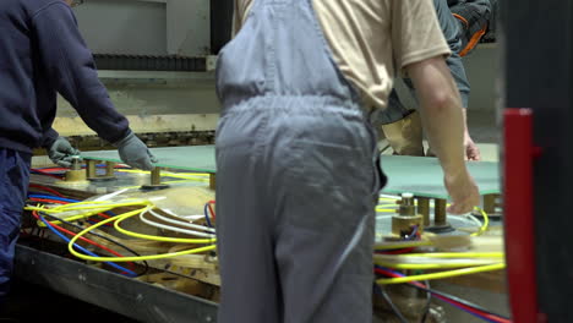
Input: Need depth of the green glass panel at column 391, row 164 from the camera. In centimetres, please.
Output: approximately 357.3 cm
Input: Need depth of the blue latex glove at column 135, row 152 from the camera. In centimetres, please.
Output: approximately 360.4 cm
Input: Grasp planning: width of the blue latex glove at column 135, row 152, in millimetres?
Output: approximately 94 mm
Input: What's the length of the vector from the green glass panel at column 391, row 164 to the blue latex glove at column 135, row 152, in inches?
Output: approximately 35.1 in
